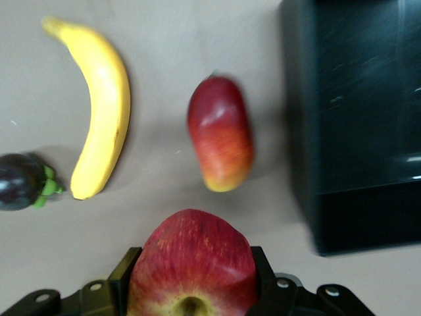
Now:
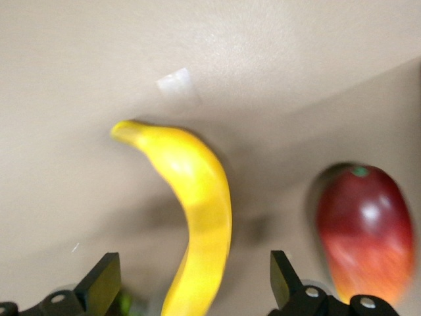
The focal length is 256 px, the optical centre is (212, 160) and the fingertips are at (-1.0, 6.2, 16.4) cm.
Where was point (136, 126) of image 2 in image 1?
[59, 19]
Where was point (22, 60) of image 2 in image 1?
out of view
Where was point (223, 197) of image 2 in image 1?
[118, 87]
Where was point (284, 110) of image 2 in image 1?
[175, 29]
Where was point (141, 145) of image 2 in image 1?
[61, 34]
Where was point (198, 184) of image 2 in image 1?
[99, 71]
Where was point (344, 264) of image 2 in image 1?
[203, 148]
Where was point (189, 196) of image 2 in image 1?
[93, 82]
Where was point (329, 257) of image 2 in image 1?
[196, 147]
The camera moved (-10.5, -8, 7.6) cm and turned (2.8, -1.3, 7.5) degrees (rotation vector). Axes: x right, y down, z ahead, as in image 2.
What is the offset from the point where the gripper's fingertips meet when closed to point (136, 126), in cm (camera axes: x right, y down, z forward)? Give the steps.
In image 1: (59, 19)
Lens distortion: small
Corrected for the turn = (59, 19) rotated by (-2.8, 1.3, -7.5) degrees = (55, 56)
Parallax in x = 55 - 136 = -81 px
Pixels from centre = 55 - 212 = -157 px
Depth = (focal length * move right - pixels from centre * move ahead) / parallax = (256 * (-10.5) - (-157) * 7.6) / (-81) = (-2688 - (-1193.2)) / (-81) = -1494.8 / (-81) = 18.5 cm
Right of the camera = (x - centre x) * depth / focal length = (136 - 212) * 18.5 / 256 = -5.5 cm
Down from the camera = (y - centre y) * depth / focal length = (126 - 160) * 18.5 / 256 = -2.5 cm
Offset = (right, down, depth) - fingertips = (-5.5, -2.5, 18.5) - (-1.0, 6.2, 16.4) = (-4.5, -8.7, 2.1) cm
Would closing now pinch that exact spot? no
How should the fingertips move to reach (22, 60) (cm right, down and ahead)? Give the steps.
In image 1: out of view, so can't triangulate
Estimated depth: about 17.7 cm
Right of the camera: about -13.3 cm
Down from the camera: about -7.0 cm
Offset = (right, down, depth) - fingertips = (-13.3, -7.0, 17.7) - (-1.0, 6.2, 16.4) = (-12.3, -13.2, 1.3) cm
Would closing now pinch that exact spot? no
